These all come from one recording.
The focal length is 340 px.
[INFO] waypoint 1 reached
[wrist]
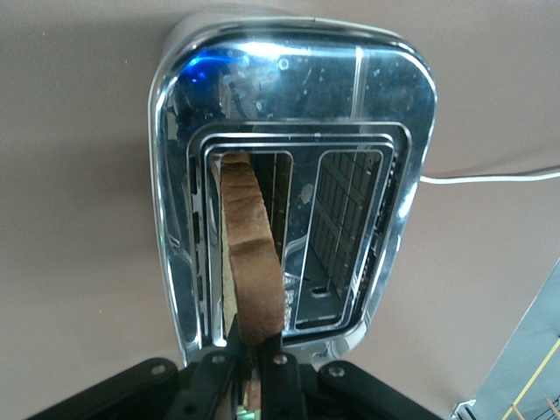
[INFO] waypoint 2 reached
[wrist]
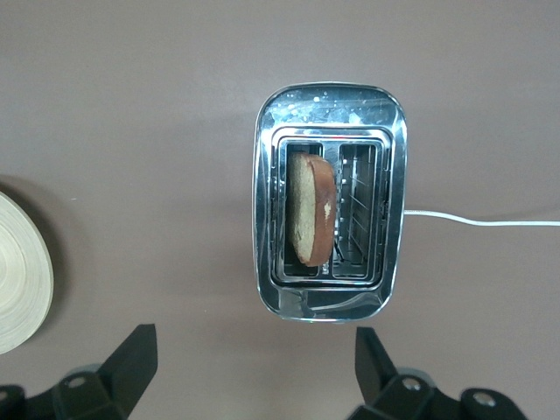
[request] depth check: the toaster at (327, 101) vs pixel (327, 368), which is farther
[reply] pixel (327, 368)
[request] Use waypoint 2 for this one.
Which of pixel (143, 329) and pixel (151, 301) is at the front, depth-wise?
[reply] pixel (143, 329)
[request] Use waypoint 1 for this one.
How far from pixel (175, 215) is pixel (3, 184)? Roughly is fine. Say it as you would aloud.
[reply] twenty-five centimetres
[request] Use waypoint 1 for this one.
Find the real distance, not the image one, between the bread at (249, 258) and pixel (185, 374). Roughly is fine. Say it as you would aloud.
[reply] five centimetres
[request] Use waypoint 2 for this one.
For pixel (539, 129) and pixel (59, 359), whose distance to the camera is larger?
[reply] pixel (59, 359)
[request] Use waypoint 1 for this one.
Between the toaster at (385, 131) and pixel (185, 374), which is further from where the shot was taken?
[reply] the toaster at (385, 131)
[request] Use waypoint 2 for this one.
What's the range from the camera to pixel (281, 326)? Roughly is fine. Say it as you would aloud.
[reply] fifty-seven centimetres
